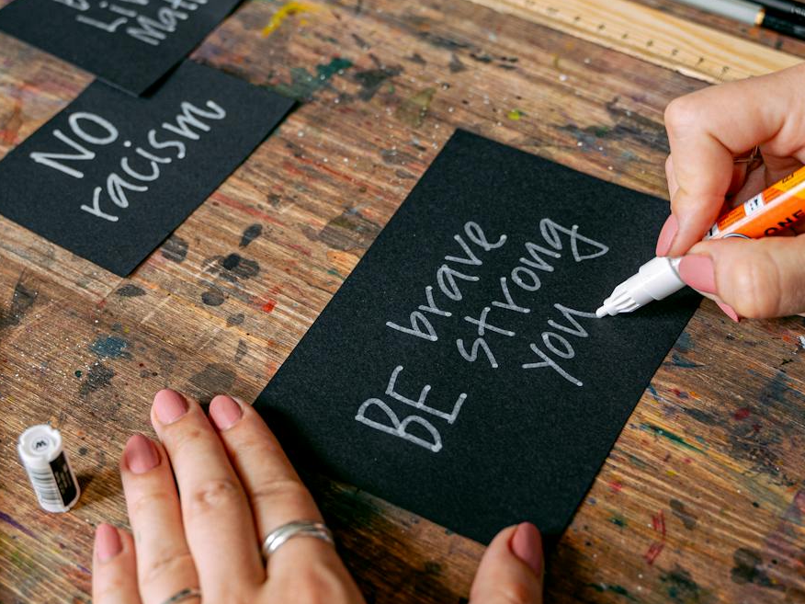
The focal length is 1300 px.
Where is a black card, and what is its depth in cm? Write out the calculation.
Location: (482, 346)
Opposite edges: (356, 484), (623, 188)
Apparent size = sqrt((623 - 356)^2 + (484 - 188)^2) = 399 px
Real size ≈ 13.1 cm
Depth = focal length * real size / apparent size = 1300 * 13.1 / 399 = 42.7 cm
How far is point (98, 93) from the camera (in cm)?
49.9
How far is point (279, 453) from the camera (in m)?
0.395
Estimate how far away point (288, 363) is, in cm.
42.2
